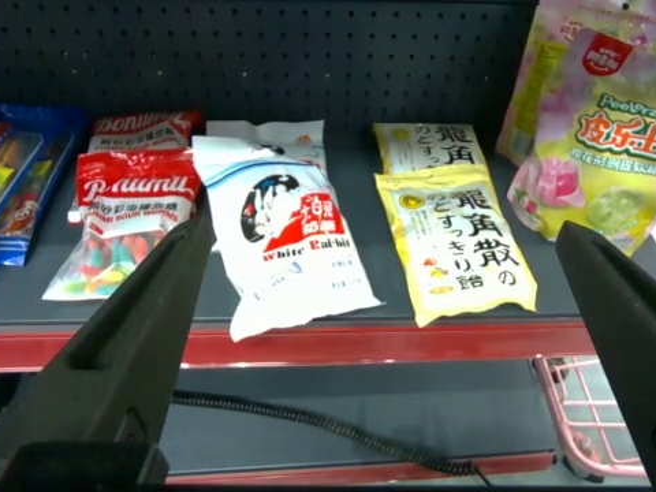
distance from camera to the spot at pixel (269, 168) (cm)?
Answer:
Roughly 42.8 centimeters from the viewpoint.
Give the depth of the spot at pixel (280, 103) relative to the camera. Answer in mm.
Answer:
Somewhere near 553 millimeters.
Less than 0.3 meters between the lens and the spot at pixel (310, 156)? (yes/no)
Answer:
no
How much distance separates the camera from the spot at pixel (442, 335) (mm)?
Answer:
406 millimeters from the camera.
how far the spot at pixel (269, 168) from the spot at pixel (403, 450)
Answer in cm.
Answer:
Around 49.2 centimeters.
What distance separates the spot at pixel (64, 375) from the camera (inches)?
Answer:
It's roughly 3.0 inches from the lens.
